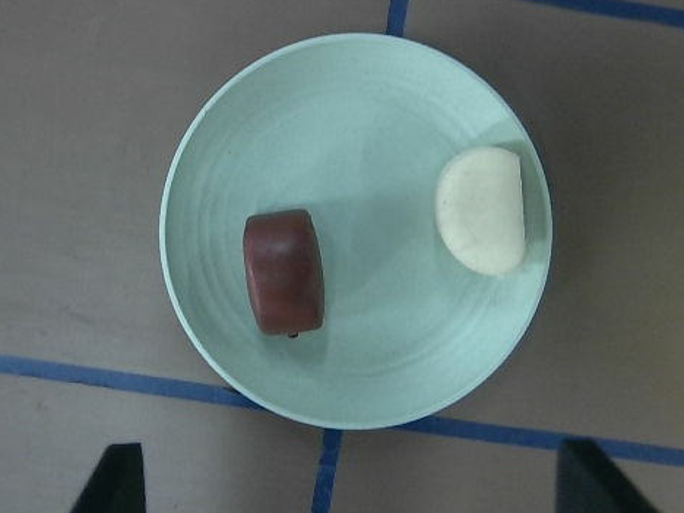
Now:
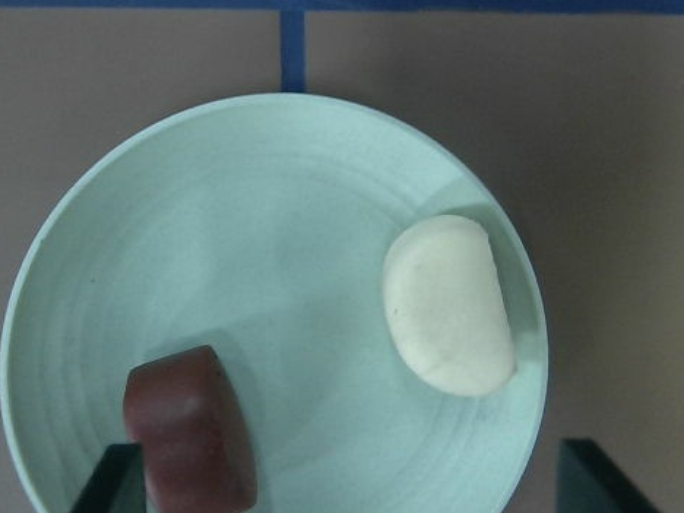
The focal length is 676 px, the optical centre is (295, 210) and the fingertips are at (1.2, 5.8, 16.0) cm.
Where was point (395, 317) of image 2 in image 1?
[443, 207]
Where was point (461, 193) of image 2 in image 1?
[504, 131]
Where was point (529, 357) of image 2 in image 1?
[536, 260]
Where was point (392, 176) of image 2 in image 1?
[456, 113]
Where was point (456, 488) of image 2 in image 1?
[467, 350]
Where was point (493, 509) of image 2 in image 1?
[491, 364]
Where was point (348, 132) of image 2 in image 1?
[430, 73]
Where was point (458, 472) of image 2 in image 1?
[469, 340]
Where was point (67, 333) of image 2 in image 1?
[206, 186]
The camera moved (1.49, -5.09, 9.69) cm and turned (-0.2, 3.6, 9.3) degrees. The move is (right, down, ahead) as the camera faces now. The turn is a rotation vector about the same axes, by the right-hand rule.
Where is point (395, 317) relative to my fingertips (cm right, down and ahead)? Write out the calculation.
Match in image 1: (443, 207)
Lens distortion: small
Without the rotation = (443, 207) rotated by (0.2, -3.6, -9.3) degrees = (397, 185)
Disparity in y = 185 - 317 = -132 px
Pixels from centre = 185 - 210 = -25 px
Depth = (focal length * move down - pixels from centre * move ahead) / disparity = (676 * (-5.09) - (-25) * 9.69) / (-132) = (-3440.84 - (-242.25)) / (-132) = -3198.59 / (-132) = 24.2 cm
Right of the camera = (x - centre x) * depth / focal length = (395 - 295) * 24.2 / 676 = 3.6 cm
Down from the camera = (y - centre y) * depth / focal length = (317 - 210) * 24.2 / 676 = 3.8 cm
From the fingertips = (right, down, depth) - fingertips = (3.6, 3.8, 24.2) - (1.2, 5.8, 16.0) = (2.4, -2.0, 8.2) cm
If I closed now, would that point be between the fingertips? no
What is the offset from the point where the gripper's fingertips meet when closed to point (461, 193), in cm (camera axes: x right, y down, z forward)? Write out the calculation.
Match in image 1: (504, 131)
Lens distortion: small
Without the rotation = (504, 131) rotated by (0.2, -3.6, -9.3) degrees = (443, 101)
Disparity in y = 101 - 193 = -92 px
Pixels from centre = 101 - 210 = -109 px
Depth = (focal length * move down - pixels from centre * move ahead) / disparity = (676 * (-5.09) - (-109) * 9.69) / (-92) = (-3440.84 - (-1056.21)) / (-92) = -2384.63 / (-92) = 25.9 cm
Right of the camera = (x - centre x) * depth / focal length = (461 - 295) * 25.9 / 676 = 6.4 cm
Down from the camera = (y - centre y) * depth / focal length = (193 - 210) * 25.9 / 676 = -0.7 cm
From the fingertips = (right, down, depth) - fingertips = (6.4, -0.7, 25.9) - (1.2, 5.8, 16.0) = (5.2, -6.5, 9.9) cm
If I closed now, would that point be between the fingertips? no
